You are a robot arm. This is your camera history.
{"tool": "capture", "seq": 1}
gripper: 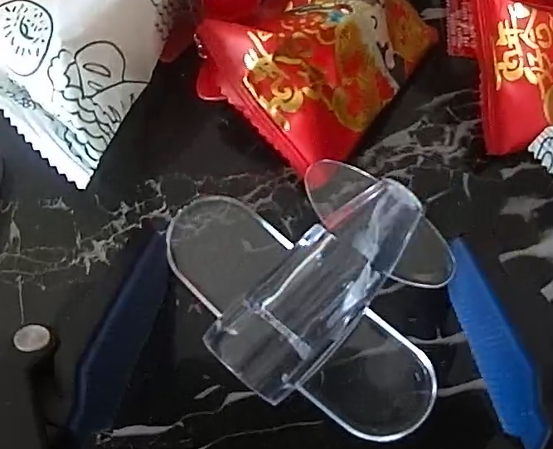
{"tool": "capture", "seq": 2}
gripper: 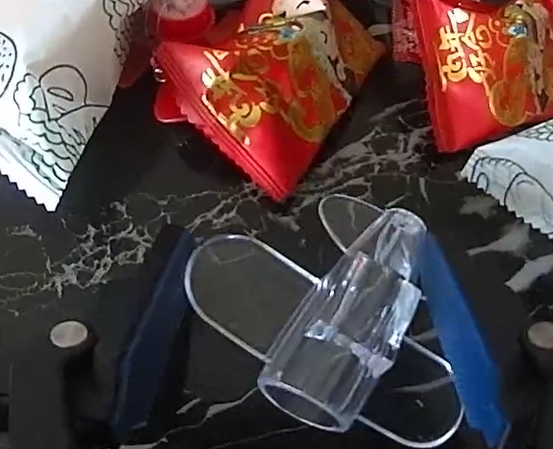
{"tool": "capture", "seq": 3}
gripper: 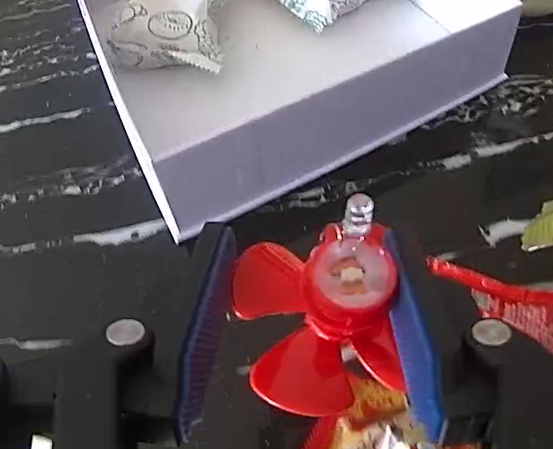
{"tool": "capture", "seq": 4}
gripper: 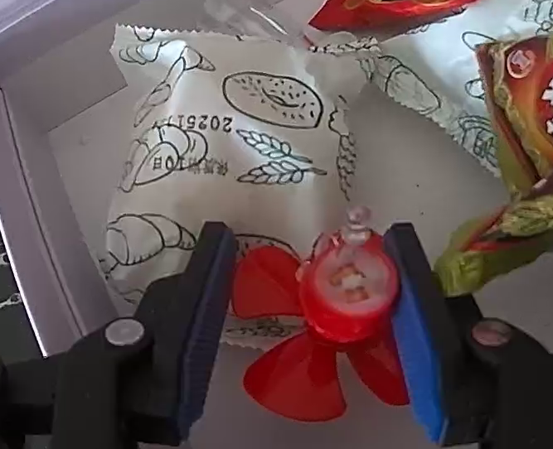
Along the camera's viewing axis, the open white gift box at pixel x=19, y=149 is 14.9 cm out.
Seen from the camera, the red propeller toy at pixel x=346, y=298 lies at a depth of 10.1 cm.
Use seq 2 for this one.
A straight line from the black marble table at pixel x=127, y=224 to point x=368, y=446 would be 8.6 cm long.
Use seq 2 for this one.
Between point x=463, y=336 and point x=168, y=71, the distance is 10.1 cm.
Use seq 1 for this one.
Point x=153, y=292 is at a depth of 11.3 cm.
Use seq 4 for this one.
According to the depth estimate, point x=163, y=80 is 14.8 cm from the camera.
